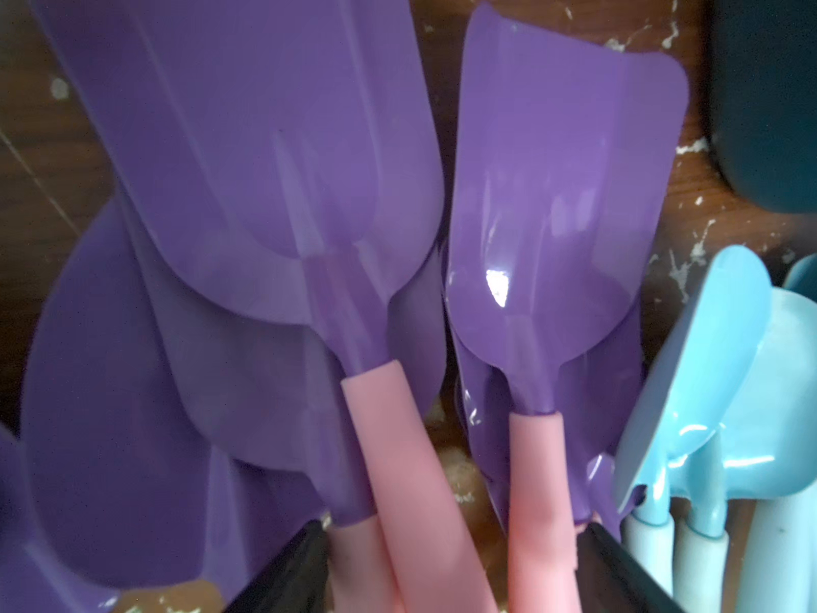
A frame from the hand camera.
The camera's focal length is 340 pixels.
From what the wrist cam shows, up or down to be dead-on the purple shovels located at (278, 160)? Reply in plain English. Up, in the camera frame.
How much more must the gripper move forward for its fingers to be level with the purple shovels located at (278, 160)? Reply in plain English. 1.4 in.
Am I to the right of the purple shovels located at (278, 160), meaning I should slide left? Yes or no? Yes.
